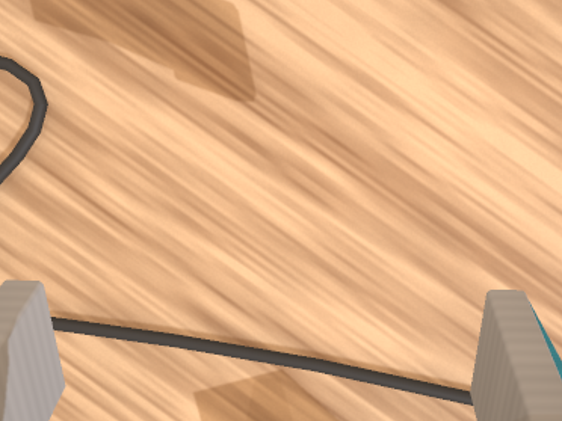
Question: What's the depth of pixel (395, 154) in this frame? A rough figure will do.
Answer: 21 cm.

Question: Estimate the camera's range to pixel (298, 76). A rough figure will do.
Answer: 21 cm.

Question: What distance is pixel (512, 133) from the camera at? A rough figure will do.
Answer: 20 cm.

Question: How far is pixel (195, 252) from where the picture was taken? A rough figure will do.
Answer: 22 cm.

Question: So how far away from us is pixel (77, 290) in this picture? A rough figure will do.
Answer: 23 cm.

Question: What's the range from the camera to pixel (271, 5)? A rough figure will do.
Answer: 21 cm.

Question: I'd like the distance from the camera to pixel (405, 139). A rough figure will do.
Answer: 21 cm.

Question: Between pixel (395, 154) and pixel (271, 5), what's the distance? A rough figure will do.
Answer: 6 cm.

